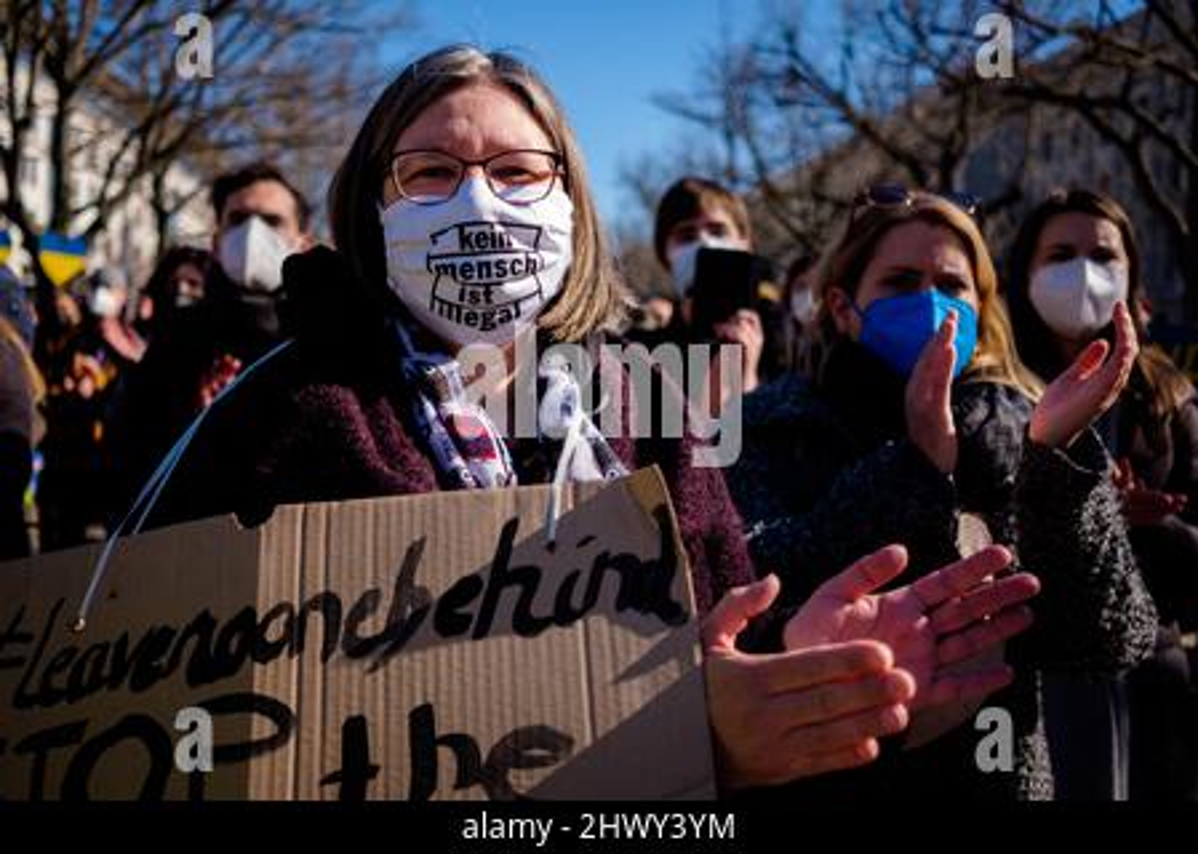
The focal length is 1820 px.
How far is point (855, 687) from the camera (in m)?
1.22
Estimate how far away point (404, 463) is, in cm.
135.4
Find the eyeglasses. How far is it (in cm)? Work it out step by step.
Position in the image: (497, 172)
Endpoints: (390, 177), (558, 174)
Size in pixels = √((558 − 390)² + (177 − 174)²) = 168 px
Actual size ≈ 13.4 cm
Distance = focal length × actual size ÷ size in pixels = 1820 × 13.4 ÷ 168 = 145.2 cm
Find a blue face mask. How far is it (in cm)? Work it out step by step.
Position in the image: (916, 329)
Endpoints: (863, 329), (975, 326)
Size in pixels = √((975 − 863)² + (329 − 326)²) = 112 px
Actual size ≈ 11.3 cm
Distance = focal length × actual size ÷ size in pixels = 1820 × 11.3 ÷ 112 = 183.6 cm
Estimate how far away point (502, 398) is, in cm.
145.4
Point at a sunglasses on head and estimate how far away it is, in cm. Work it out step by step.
Position in the image: (908, 198)
Endpoints: (855, 198), (980, 201)
Size in pixels = √((980 − 855)² + (201 − 198)²) = 125 px
Actual size ≈ 13.8 cm
Distance = focal length × actual size ÷ size in pixels = 1820 × 13.8 ÷ 125 = 200.9 cm
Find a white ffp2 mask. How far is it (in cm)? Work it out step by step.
Position in the image: (478, 262)
Endpoints: (388, 270), (572, 249)
Size in pixels = √((572 − 388)² + (270 − 249)²) = 185 px
Actual size ≈ 14.6 cm
Distance = focal length × actual size ÷ size in pixels = 1820 × 14.6 ÷ 185 = 143.6 cm
